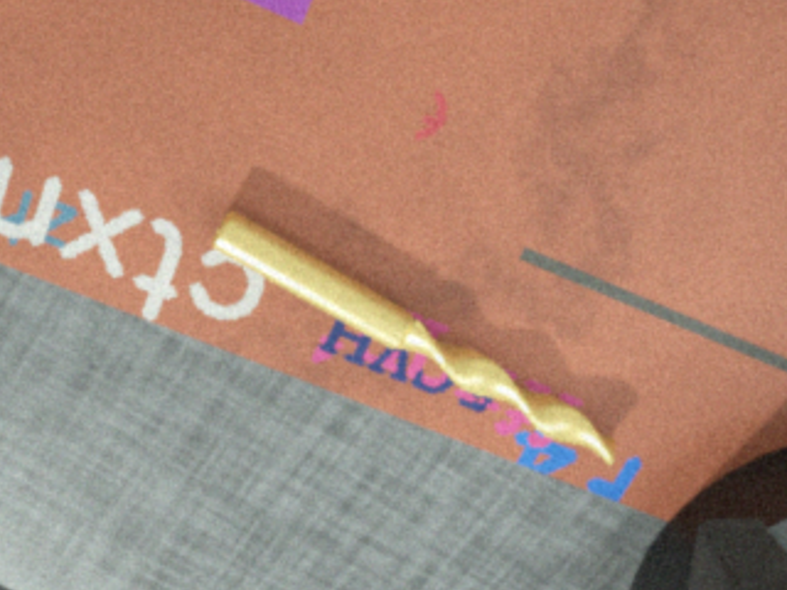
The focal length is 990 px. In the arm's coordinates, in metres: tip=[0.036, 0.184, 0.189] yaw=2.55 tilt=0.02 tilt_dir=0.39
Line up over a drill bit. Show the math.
Drill bit: pixel (397, 328)
Where the gripper would land: (291, 214)
Offset right in the picture ≈ 0.023 m
Offset up in the picture ≈ -0.024 m
Picture right, in the arm's axes = (cos(yaw), sin(yaw)) = (cos(2.55), sin(2.55)) = (-0.830, 0.558)
Picture up, in the arm's axes = (-sin(yaw), cos(yaw)) = (-0.558, -0.830)
Move = offset right × picture right + offset up × picture up = 0.023 × (-0.830, 0.558) + (-0.024) × (-0.558, -0.830) = (-0.006, 0.033) m
Goal = tip + move = (0.036, 0.184) + (-0.006, 0.033) = (0.030, 0.217) m
Length of the move = √((-0.006)² + 0.033²) = 0.034 m
Lined up to begin with (within 0.02 m)? 0.034 ≥ 0.02, so no
